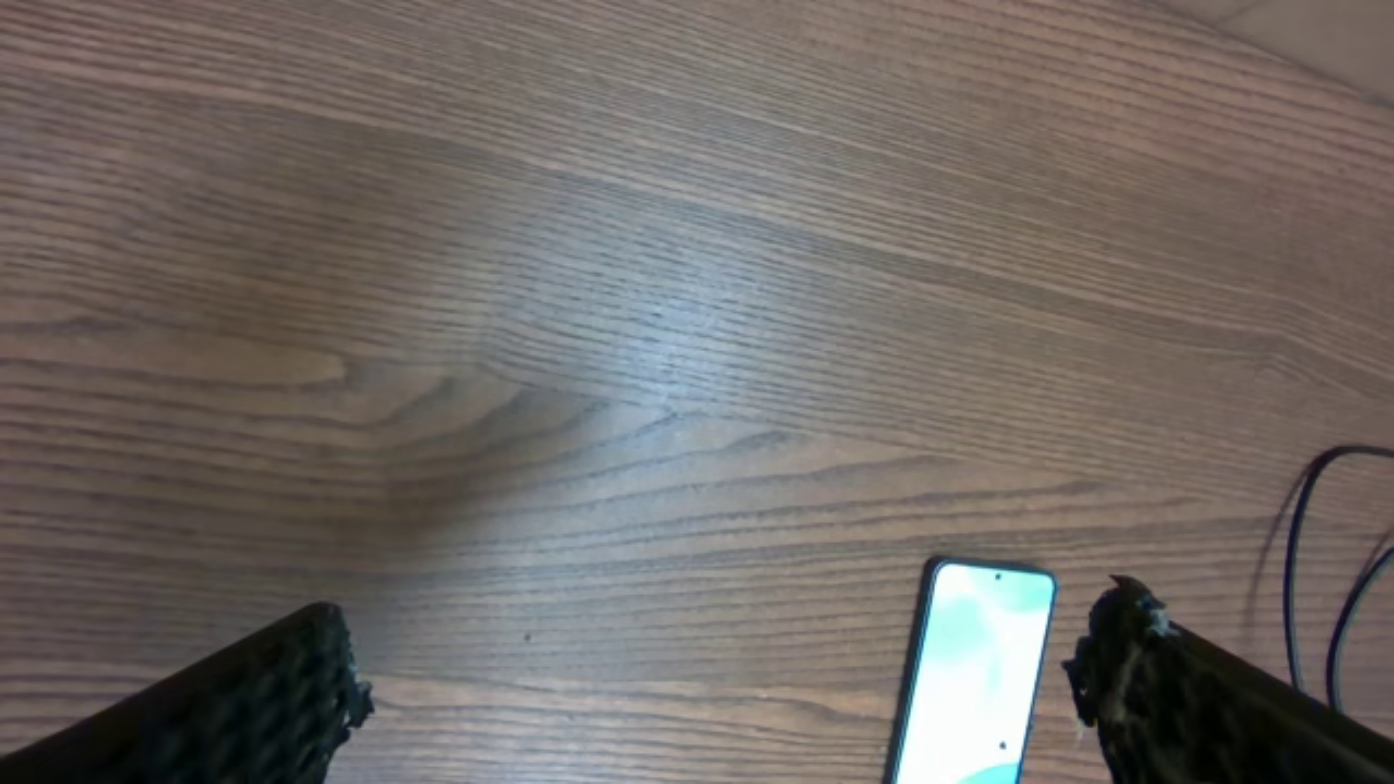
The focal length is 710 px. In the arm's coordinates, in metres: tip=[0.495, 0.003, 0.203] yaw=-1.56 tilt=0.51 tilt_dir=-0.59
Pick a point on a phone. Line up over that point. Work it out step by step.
Phone: pixel (985, 610)
Spot straight below the gripper: (543, 454)
Error right in the picture ≈ 0.216 m
Error up in the picture ≈ -0.084 m
Picture right, in the arm's axes = (cos(yaw), sin(yaw)) = (cos(-1.56), sin(-1.56)) = (0.011, -1.000)
Picture up, in the arm's axes = (-sin(yaw), cos(yaw)) = (1.000, 0.011)
Move = error right × picture right + error up × picture up = 0.216 × (0.011, -1.000) + (-0.084) × (1.000, 0.011) = (-0.082, -0.217) m
Target = tip + move = (0.495, 0.003) + (-0.082, -0.217) = (0.413, -0.214) m
Distance to move = √((-0.082)² + (-0.217)²) = 0.232 m
Lined up to begin with (within 0.02 m)? 0.232 ≥ 0.02, so no
